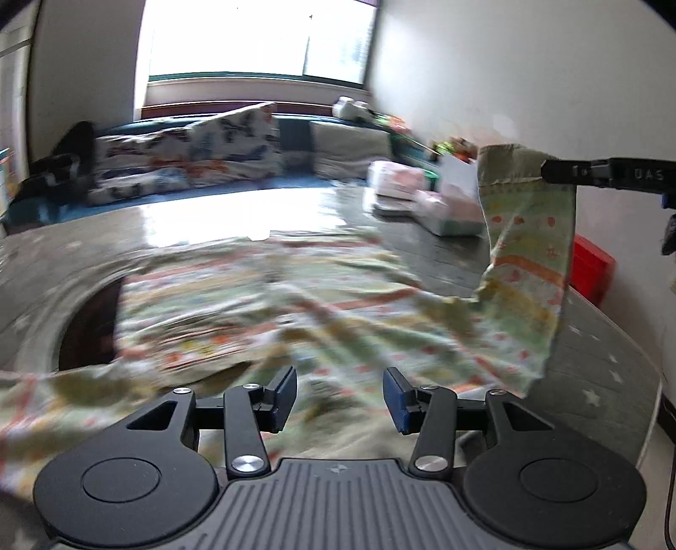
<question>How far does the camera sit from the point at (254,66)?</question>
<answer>215 cm</answer>
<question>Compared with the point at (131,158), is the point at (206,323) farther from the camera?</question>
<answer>no</answer>
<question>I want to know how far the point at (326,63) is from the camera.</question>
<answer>240 cm</answer>
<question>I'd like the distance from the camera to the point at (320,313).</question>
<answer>29 cm</answer>
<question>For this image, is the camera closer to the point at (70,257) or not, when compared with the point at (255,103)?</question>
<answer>yes</answer>
